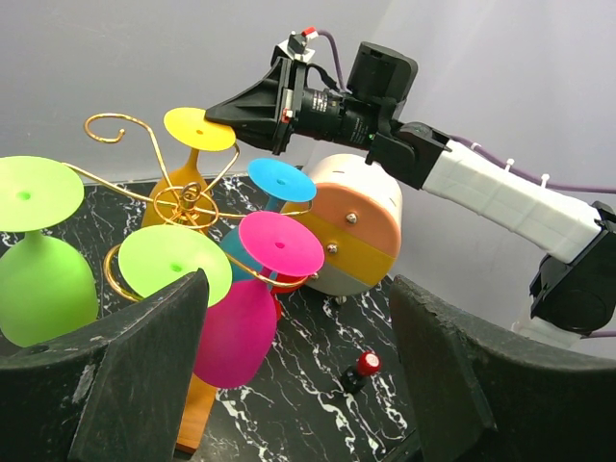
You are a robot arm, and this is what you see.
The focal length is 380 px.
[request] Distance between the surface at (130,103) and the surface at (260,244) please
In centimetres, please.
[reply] about 58.2 cm
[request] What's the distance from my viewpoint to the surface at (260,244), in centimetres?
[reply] about 29.5 cm
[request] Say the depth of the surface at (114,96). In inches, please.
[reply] about 27.4 in
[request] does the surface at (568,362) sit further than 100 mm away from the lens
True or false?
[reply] false
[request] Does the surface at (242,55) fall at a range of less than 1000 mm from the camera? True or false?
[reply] true
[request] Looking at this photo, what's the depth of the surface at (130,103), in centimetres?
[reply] about 72.2 cm
